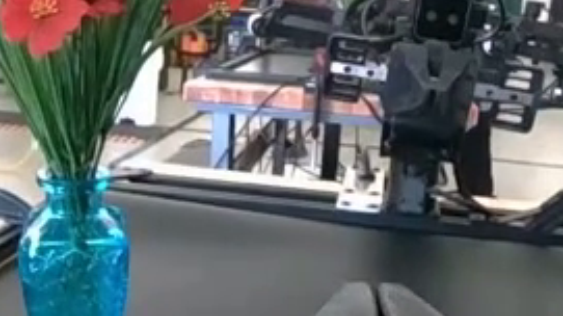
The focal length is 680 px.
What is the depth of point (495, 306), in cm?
58.6
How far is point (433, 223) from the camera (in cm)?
74.8
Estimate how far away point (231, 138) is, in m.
1.903
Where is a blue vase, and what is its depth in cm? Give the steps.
Position in the image: (75, 240)
Edges: (19, 269), (127, 269)
Size in the image = 127 - 19 = 108 px
Real size ≈ 6.6 cm
Distance from the camera = focal length · real size / size in the image = 680 · 6.6 / 108 = 41.6 cm
